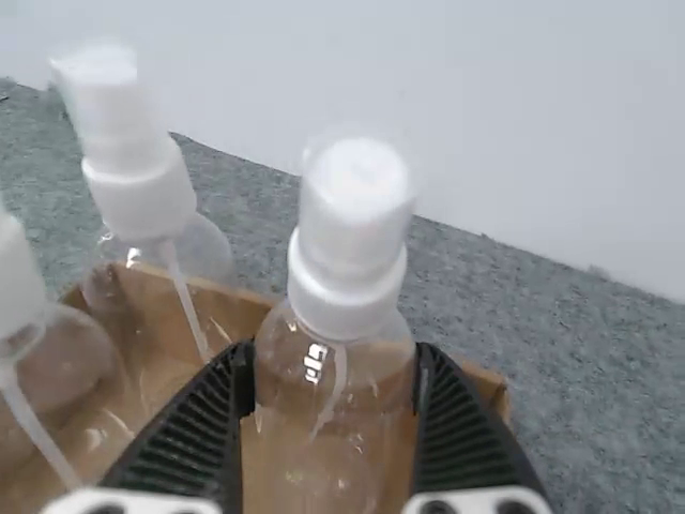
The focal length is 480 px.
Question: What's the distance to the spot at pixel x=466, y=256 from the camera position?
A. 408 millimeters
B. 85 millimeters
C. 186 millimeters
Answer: A

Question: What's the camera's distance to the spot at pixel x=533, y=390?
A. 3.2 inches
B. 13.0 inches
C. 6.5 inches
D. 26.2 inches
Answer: B

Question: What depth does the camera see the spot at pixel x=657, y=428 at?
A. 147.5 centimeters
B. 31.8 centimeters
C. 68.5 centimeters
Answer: B

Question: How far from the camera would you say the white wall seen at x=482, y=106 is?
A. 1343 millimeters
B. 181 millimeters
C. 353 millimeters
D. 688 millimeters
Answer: C

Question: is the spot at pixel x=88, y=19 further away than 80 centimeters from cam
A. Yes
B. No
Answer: B

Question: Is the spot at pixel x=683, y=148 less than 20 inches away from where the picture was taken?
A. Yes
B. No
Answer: A

